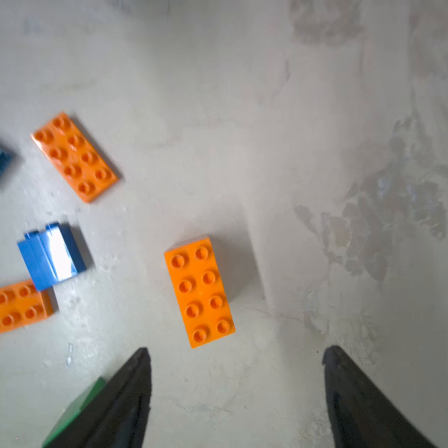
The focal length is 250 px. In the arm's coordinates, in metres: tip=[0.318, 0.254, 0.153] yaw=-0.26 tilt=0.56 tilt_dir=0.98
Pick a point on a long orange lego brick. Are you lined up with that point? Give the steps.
Long orange lego brick: at (59, 139)
Going straight down, the gripper lands at: (216, 308)
Gap right in the picture ≈ -0.123 m
Gap up in the picture ≈ 0.117 m
Picture right, in the arm's axes = (cos(yaw), sin(yaw)) = (cos(-0.26), sin(-0.26)) = (0.966, -0.257)
Picture up, in the arm's axes = (-sin(yaw), cos(yaw)) = (0.257, 0.966)
Move = gap right × picture right + gap up × picture up = -0.123 × (0.966, -0.257) + 0.117 × (0.257, 0.966) = (-0.089, 0.145) m
Target = tip + move = (0.318, 0.254) + (-0.089, 0.145) = (0.229, 0.399) m
Distance to move = √((-0.089)² + 0.145²) = 0.170 m
Lined up (within 0.02 m)? 0.170 ≥ 0.02, so no
